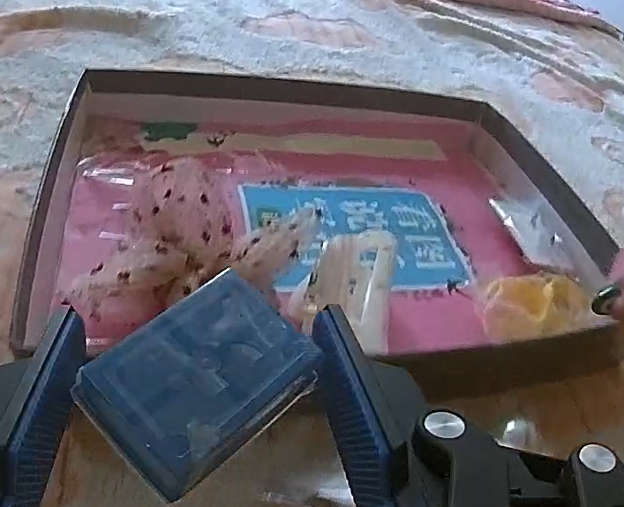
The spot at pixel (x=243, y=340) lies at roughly 10cm from the camera.
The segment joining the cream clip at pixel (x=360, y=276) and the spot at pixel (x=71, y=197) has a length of 15cm.
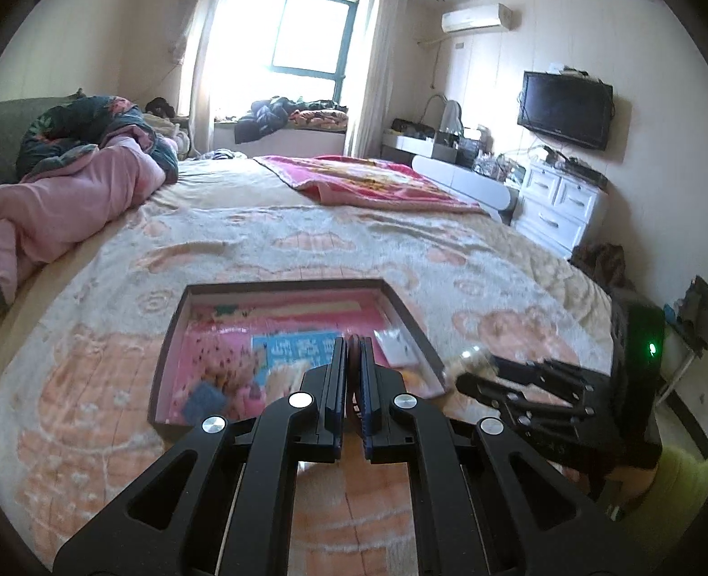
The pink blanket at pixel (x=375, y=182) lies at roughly 112cm from the camera.
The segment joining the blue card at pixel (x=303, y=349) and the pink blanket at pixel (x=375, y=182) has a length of 96cm.
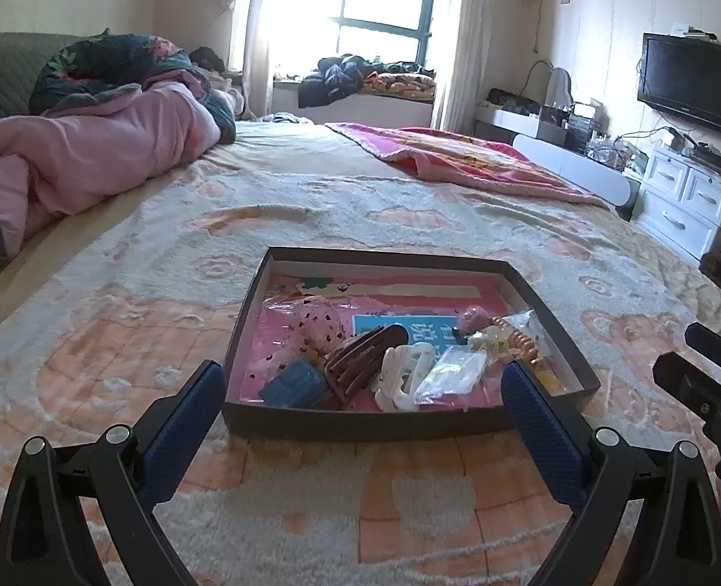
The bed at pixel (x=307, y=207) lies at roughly 58cm from the camera.
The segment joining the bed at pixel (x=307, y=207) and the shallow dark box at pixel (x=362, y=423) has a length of 45cm.
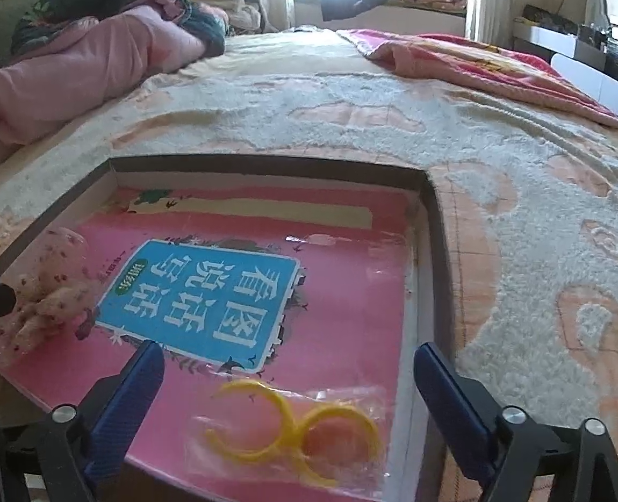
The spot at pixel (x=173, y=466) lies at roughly 11cm from the camera.
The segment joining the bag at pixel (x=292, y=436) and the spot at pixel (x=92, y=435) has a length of 8cm.
